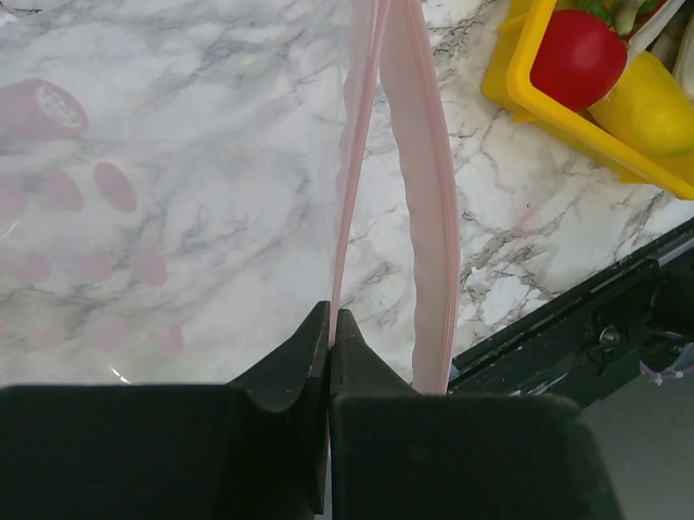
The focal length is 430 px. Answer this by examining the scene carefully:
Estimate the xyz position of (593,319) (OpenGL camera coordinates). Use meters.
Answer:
(0.266, -0.059, -0.459)

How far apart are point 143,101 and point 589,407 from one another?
0.536 meters

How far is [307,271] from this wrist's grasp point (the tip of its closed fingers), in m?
0.189

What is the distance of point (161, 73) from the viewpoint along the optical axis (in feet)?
0.896

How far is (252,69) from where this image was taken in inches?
11.51

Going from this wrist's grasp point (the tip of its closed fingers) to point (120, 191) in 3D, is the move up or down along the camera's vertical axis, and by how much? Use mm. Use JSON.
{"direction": "up", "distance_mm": 68}

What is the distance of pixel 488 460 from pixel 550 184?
42.8cm

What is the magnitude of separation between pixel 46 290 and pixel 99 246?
43mm

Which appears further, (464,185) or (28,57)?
(464,185)

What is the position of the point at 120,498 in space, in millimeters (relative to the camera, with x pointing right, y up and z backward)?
(-15, -15, -28)

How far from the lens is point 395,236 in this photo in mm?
357

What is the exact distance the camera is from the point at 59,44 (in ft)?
0.826

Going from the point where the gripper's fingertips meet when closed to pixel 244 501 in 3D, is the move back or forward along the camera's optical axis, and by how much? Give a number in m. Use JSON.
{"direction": "back", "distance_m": 0.104}

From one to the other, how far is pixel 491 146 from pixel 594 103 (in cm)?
8.3

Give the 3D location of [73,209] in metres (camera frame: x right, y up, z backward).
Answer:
(-0.178, 0.036, -0.271)

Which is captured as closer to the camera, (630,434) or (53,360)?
(53,360)

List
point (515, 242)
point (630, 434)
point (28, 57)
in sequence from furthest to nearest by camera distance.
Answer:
point (630, 434)
point (515, 242)
point (28, 57)

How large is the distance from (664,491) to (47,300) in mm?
743

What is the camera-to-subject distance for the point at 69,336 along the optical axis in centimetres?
28.4

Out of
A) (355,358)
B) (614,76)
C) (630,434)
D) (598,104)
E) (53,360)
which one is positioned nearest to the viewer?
(355,358)

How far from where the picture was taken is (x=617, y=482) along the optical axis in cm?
53.0

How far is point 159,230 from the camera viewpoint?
11.47 inches

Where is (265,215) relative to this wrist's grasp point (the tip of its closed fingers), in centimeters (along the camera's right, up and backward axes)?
(-5.6, 5.6, -16.6)

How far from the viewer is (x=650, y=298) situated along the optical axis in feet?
1.557

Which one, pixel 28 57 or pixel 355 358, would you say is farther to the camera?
pixel 28 57

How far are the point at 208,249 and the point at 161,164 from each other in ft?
0.216

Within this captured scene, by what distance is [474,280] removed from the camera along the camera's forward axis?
39.5 cm
